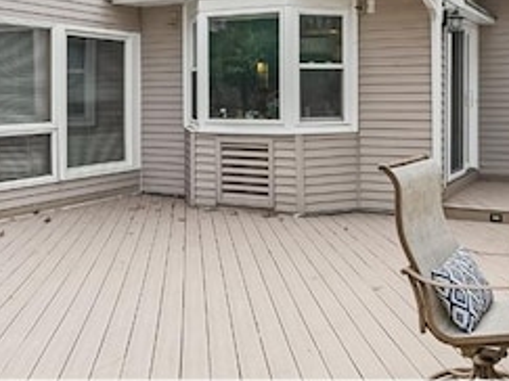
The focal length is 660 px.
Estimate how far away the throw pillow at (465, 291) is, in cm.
292.6
